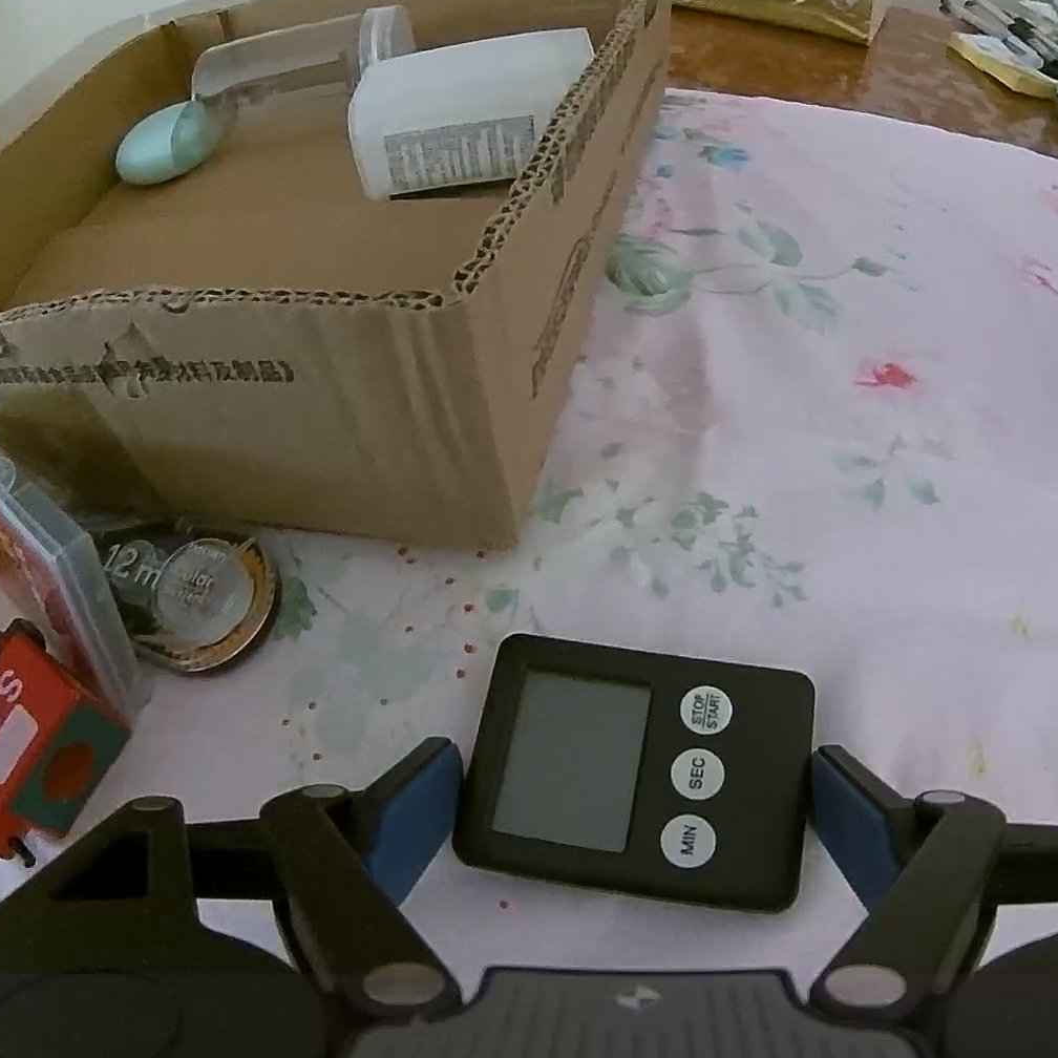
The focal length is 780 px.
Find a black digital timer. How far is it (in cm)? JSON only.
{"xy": [643, 697], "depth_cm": 14.3}
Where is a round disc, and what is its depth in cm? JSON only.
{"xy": [203, 592], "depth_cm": 16.9}
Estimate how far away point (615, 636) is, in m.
0.177
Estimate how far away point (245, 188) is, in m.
0.254
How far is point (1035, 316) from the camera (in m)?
0.241
